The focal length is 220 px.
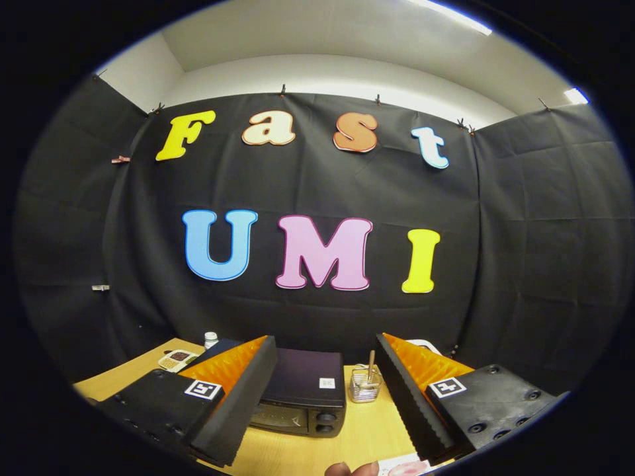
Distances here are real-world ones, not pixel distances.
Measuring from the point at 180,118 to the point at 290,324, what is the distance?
1369 millimetres

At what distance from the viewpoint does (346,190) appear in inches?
33.82

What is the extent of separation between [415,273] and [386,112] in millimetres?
941

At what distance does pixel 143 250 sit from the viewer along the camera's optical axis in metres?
0.765

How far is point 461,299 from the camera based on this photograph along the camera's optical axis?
0.836 metres

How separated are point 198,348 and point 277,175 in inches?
36.14

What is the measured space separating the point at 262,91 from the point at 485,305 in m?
1.749

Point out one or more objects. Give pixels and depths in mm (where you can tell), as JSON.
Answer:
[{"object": "toaster oven", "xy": [303, 393], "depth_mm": 302}, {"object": "pale wooden tabletop", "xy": [363, 433]}, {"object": "black cloth booth wall", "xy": [330, 185], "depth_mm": 856}, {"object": "small white bottle", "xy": [210, 340]}, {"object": "pale card", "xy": [405, 466]}, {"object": "small clear glass jar", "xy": [365, 385]}]

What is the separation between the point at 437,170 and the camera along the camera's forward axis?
894 millimetres

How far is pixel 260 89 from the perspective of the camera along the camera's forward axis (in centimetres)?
92.6

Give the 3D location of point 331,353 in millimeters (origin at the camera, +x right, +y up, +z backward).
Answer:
(31, -334, -476)

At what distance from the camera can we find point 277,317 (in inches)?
31.45

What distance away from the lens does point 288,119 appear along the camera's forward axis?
88.2 centimetres

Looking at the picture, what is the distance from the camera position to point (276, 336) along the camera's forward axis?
78.9 centimetres

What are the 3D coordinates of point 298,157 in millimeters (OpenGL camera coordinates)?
(-83, 396, -863)
